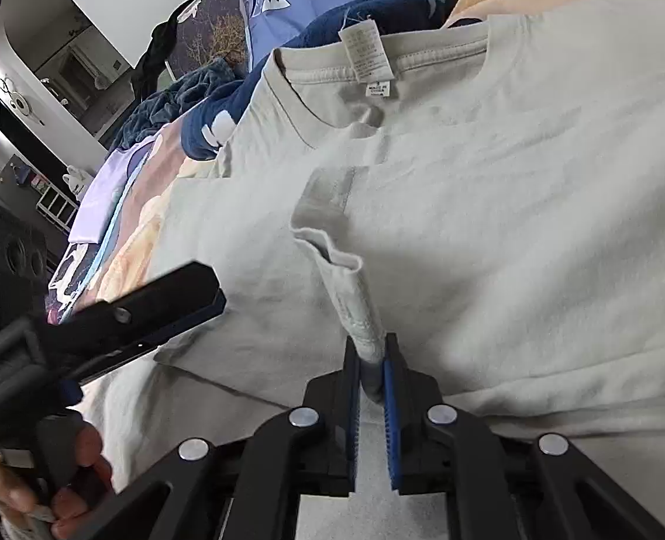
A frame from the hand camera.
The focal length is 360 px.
Q1. Say which is nearer to the lens: pixel (327, 7) or the sleeve at (358, 302).
A1. sleeve at (358, 302)

Q2. Say which is nearer to the lens: pixel (386, 220) or the pale grey T-shirt at (551, 203).
A2. pale grey T-shirt at (551, 203)

Q3. Camera-to-pixel (531, 133) range, in inches? No need to be exact. Leave out the unit.
A3. 5

Q4. what depth is pixel (126, 325) at
I need it in inches. No need to be exact. Leave out the unit.
A4. 5

Q5. Let me know the depth of pixel (113, 320). I need it in inches. No need to be exact. Leave out the unit.
A5. 5

Q6. How much is the distance from the pale grey T-shirt at (551, 203) to the sleeve at (358, 302), in inches? No need to be exact. Leave out the unit.
A6. 3

Q7. what is distance of pixel (552, 125) to the camera
I need it in inches. No need to be exact. Leave out the unit.
A7. 5

